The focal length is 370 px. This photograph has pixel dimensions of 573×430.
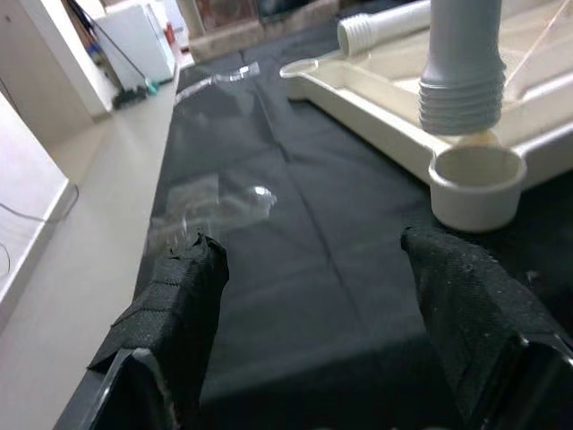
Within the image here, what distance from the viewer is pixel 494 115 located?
22.8cm

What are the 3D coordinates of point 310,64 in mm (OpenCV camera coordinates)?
(25, -224, 531)

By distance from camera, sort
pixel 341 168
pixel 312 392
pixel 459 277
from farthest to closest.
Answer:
1. pixel 341 168
2. pixel 312 392
3. pixel 459 277

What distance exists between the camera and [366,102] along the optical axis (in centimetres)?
45.2

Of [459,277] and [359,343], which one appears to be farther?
[359,343]

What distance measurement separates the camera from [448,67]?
0.726ft

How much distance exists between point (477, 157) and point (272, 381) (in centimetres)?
19.8

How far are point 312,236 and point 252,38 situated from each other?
1.055m

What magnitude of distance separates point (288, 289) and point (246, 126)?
0.302m

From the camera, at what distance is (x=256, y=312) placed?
0.775 ft

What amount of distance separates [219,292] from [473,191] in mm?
186

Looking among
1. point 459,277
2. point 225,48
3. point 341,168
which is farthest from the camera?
point 225,48

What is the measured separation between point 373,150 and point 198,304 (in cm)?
31.4

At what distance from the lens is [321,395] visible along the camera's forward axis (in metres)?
0.199

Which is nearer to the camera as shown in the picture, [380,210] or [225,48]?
[380,210]

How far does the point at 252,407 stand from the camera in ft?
0.646

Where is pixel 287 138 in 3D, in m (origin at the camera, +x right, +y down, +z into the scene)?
(-0.006, -0.093, 0.429)

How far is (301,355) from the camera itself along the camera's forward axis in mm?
204

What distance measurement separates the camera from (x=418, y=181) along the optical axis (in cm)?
30.7

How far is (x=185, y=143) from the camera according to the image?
1.616 ft

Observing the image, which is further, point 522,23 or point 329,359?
point 522,23

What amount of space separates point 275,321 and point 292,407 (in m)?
0.049

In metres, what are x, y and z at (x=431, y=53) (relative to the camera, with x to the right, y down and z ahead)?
(0.087, -0.104, 0.230)
